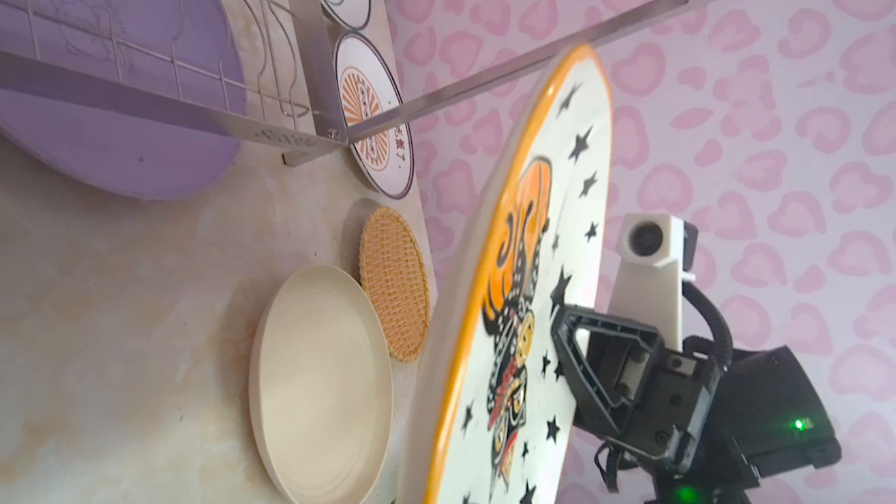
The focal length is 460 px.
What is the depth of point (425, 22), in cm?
78.7
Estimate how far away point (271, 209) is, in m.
0.40
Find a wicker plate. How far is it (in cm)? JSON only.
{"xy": [395, 281], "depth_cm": 57.1}
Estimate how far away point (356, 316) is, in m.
0.46
